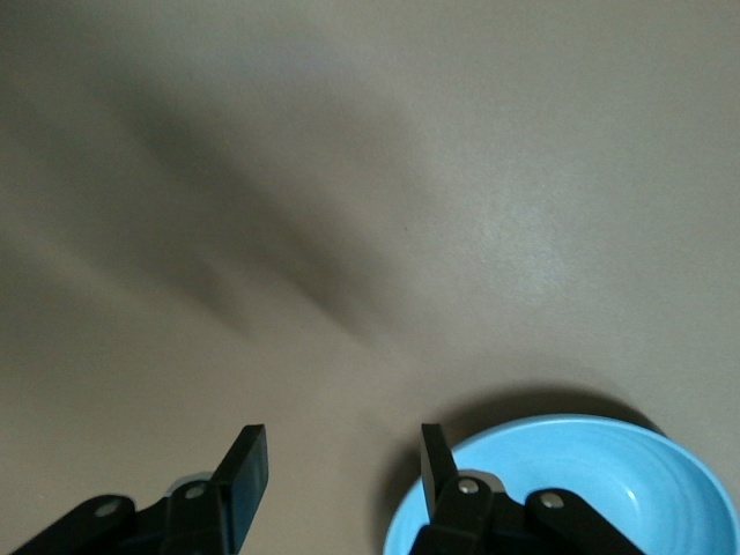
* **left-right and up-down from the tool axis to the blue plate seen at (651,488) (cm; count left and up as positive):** [-17.0, -6.9]
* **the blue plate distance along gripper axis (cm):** 7.9
